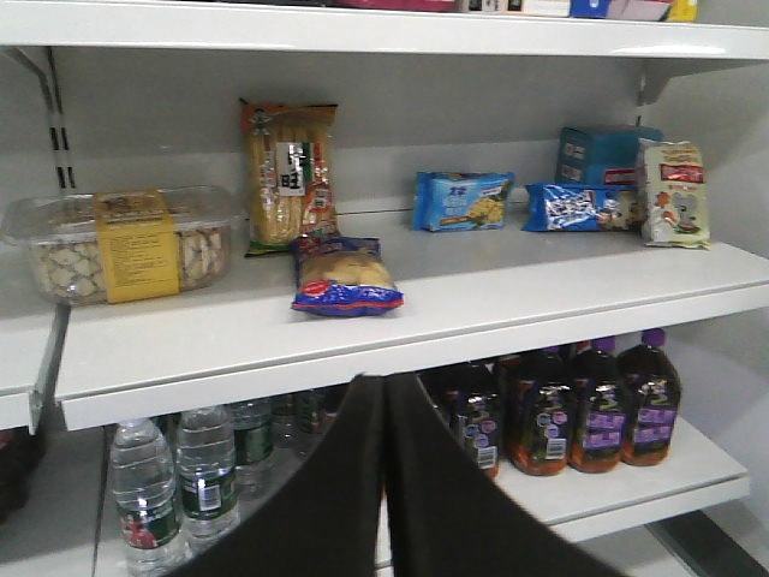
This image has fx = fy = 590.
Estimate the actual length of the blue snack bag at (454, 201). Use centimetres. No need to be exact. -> 14
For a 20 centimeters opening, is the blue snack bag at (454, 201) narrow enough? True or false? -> True
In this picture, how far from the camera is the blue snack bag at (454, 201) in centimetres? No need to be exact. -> 87
